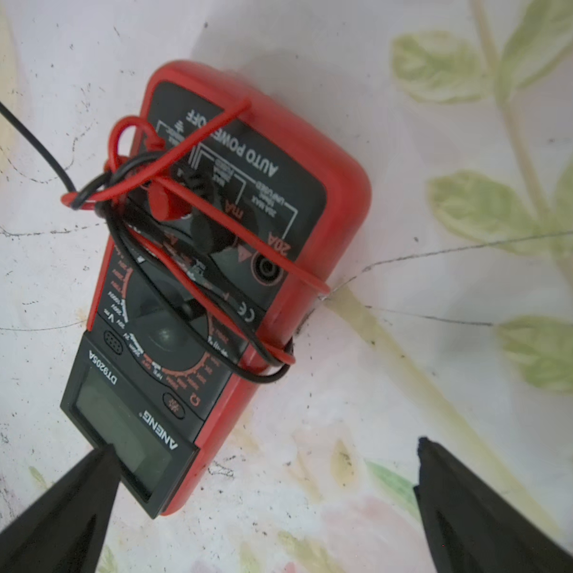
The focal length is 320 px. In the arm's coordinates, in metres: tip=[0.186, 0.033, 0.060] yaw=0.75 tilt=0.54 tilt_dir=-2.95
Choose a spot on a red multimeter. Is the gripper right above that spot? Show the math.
Red multimeter: at (156, 397)
Where the gripper would land: (319, 381)
Gap right in the picture: about -0.065 m
Gap up in the picture: about -0.007 m
Picture right, in the arm's axes = (cos(yaw), sin(yaw)) = (cos(0.75), sin(0.75)) = (0.732, 0.682)
Picture up, in the arm's axes = (-sin(yaw), cos(yaw)) = (-0.682, 0.732)
Move = gap right * picture right + gap up * picture up = -0.065 * (0.732, 0.682) + (-0.007) * (-0.682, 0.732) = (-0.043, -0.049) m
Goal = tip + move = (0.186, 0.033) + (-0.043, -0.049) = (0.143, -0.016) m
Distance to move = sqrt((-0.043)^2 + (-0.049)^2) = 0.065 m
Lined up (within 0.02 m)? 0.065 >= 0.02, so no
